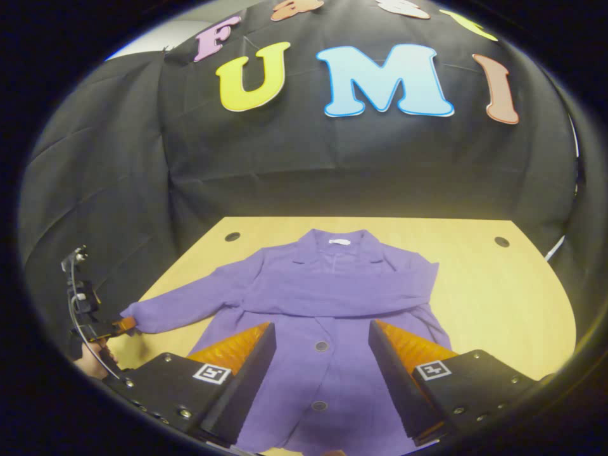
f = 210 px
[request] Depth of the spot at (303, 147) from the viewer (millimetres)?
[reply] approx. 570 millimetres
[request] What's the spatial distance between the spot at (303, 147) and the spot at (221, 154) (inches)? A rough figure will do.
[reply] approx. 13 inches
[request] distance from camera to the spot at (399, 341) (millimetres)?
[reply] approx. 100 millimetres
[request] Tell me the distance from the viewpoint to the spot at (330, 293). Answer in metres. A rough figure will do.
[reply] approx. 0.35 metres
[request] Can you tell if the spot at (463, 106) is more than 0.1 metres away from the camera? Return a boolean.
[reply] true
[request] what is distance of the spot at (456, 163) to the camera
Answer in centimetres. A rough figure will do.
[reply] approx. 43 centimetres
